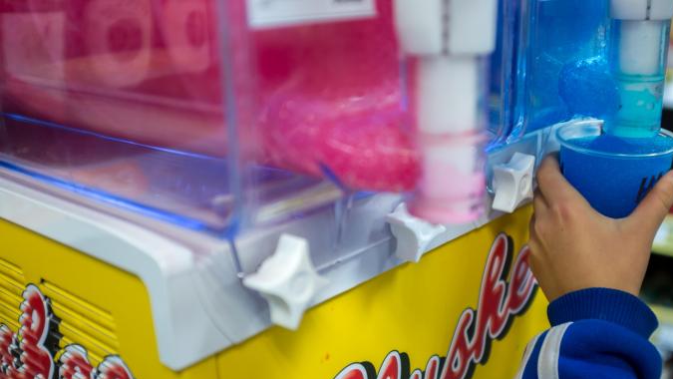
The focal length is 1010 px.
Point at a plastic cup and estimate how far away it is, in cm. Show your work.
Location: (613, 165)
Opposite edges: (560, 158), (666, 172)
Span in pixels = √((666 − 560)² + (172 − 158)²) = 107 px
Physical span ≈ 6.6 cm
Distance = focal length × physical span ÷ span in pixels = 1010 × 6.6 ÷ 107 = 62.3 cm
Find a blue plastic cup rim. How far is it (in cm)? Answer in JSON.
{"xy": [597, 131], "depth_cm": 69.5}
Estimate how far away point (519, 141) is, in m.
0.651
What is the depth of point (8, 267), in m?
0.587
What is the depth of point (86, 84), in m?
0.587
